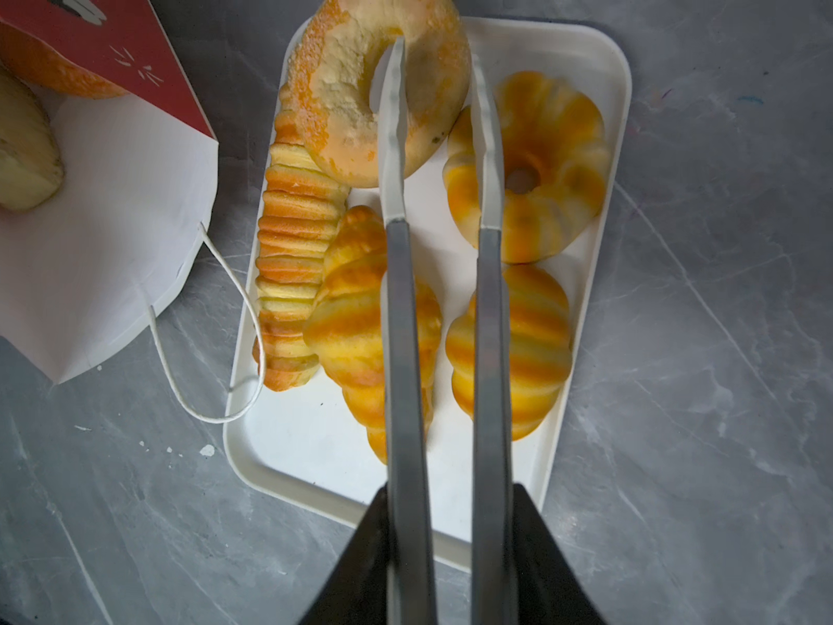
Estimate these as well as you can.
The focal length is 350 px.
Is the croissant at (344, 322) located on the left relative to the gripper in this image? Yes.
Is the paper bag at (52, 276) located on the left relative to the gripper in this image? Yes.
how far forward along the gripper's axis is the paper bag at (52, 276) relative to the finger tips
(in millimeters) Roughly 179 mm.
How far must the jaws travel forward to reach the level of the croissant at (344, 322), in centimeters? Roughly 10.1 cm.
